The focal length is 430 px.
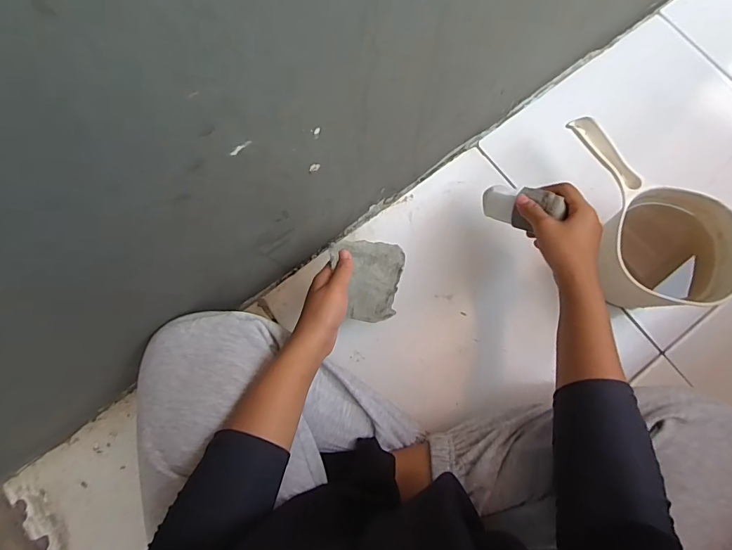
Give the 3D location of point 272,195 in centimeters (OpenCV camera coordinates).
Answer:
(-8.7, -7.4, 39.5)

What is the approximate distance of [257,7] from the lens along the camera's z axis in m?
0.219

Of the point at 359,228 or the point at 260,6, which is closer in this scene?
the point at 260,6

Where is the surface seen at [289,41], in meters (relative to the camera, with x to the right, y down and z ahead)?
(-0.045, -0.137, 0.251)

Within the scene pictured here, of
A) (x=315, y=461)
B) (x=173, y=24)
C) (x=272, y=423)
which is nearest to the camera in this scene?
(x=173, y=24)

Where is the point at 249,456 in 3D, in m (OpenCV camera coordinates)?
(-0.109, 0.169, 0.398)

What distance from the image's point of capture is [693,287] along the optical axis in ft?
1.767

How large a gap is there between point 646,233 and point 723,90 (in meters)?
0.303

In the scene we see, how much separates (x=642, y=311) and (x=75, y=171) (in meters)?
0.717

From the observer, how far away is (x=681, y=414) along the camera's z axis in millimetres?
396

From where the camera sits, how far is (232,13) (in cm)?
21.2

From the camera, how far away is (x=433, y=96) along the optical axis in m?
0.440

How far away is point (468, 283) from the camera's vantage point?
0.607 meters

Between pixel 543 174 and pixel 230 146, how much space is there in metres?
0.528

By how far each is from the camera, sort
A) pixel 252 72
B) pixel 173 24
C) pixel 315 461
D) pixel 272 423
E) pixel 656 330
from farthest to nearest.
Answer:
pixel 656 330 > pixel 315 461 > pixel 272 423 > pixel 252 72 > pixel 173 24

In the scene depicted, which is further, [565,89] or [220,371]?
[565,89]

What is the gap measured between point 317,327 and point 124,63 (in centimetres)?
28.5

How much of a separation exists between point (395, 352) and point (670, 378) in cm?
37.8

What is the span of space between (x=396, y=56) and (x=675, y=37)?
61.9cm

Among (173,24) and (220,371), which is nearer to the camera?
(173,24)

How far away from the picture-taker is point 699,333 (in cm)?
63.3

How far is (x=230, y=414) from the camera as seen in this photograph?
422 millimetres

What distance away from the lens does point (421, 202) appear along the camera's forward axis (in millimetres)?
631
